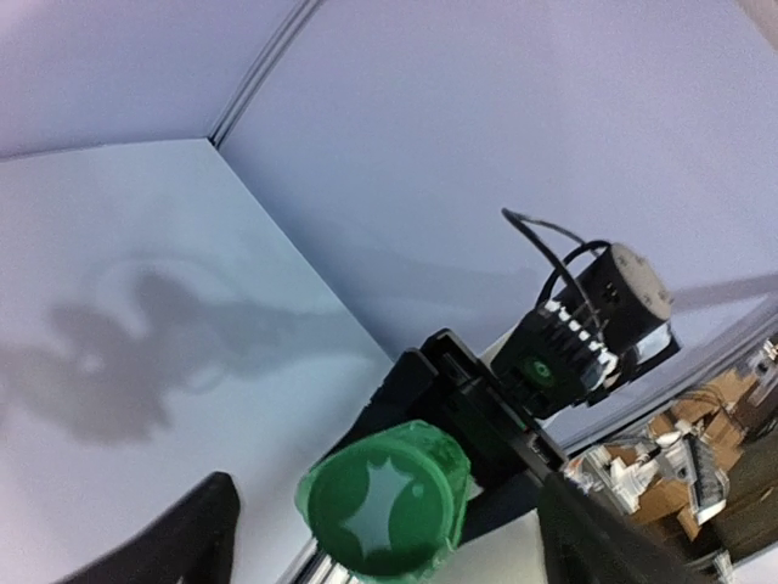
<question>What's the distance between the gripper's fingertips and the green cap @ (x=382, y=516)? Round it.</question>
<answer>2 centimeters</answer>
